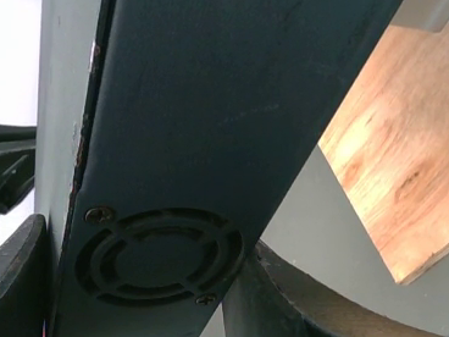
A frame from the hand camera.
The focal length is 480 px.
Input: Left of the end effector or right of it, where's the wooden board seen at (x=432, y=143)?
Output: right
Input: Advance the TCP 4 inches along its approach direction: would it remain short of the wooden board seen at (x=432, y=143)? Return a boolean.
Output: true
